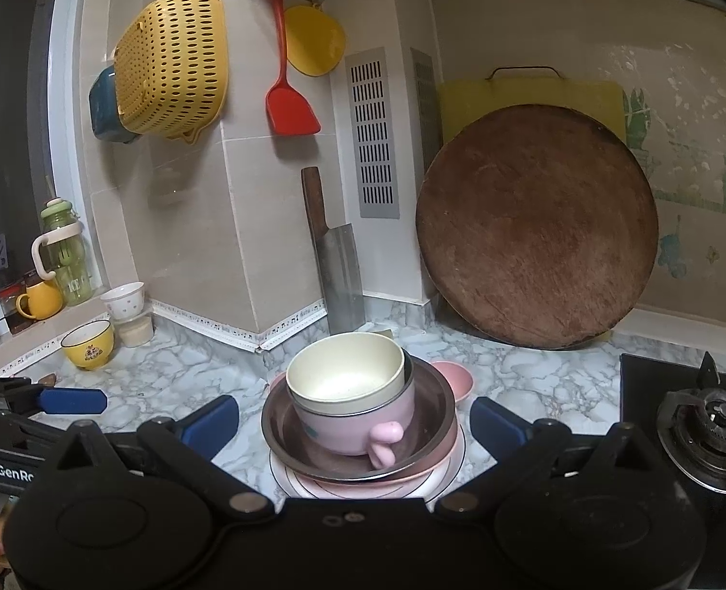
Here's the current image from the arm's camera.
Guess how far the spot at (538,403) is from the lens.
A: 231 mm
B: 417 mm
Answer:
B: 417 mm
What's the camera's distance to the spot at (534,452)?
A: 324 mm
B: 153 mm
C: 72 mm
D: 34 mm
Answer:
C: 72 mm
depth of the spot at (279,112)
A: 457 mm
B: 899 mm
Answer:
A: 457 mm
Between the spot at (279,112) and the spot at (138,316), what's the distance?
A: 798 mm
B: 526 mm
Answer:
B: 526 mm
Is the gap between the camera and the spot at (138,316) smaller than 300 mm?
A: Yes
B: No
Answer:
B: No
